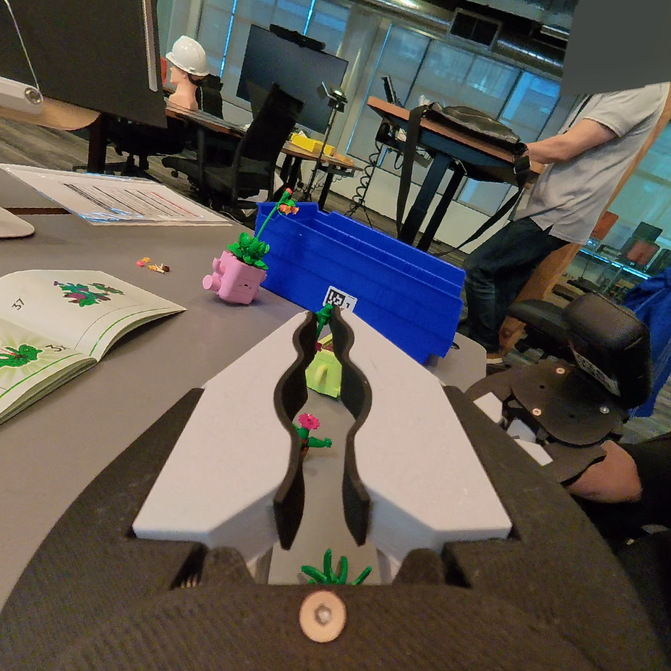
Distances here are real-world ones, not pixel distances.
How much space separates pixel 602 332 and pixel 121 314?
0.34m

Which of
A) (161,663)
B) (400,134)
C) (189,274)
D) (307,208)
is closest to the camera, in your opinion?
(161,663)

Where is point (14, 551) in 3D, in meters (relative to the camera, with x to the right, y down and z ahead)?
(-0.142, 0.095, 0.164)

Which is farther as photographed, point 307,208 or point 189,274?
point 307,208

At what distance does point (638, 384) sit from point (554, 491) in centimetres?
23.7

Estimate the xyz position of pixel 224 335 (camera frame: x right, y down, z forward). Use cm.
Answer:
(-11.3, -0.1, 39.0)

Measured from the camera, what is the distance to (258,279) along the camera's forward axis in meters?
0.45

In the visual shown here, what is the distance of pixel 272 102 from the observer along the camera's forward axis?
80.33 inches

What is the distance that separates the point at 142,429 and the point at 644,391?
0.33 metres

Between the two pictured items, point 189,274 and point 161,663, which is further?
point 189,274

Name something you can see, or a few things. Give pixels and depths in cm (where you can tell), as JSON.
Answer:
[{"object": "worktop", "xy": [13, 507], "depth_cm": 17.9}, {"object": "black-and-white code label", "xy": [337, 298]}, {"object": "clear-covered sheet", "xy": [118, 197]}, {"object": "open instruction booklet", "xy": [18, 341], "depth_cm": 25.5}, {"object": "blue bin", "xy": [367, 272], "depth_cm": 47.1}]

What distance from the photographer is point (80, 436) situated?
0.743 ft

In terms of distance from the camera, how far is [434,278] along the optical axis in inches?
25.08

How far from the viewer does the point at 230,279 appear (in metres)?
0.43

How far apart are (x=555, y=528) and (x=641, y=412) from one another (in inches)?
85.84

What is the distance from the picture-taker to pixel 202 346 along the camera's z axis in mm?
358

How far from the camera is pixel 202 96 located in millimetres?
3564

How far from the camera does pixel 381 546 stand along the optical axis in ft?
0.24
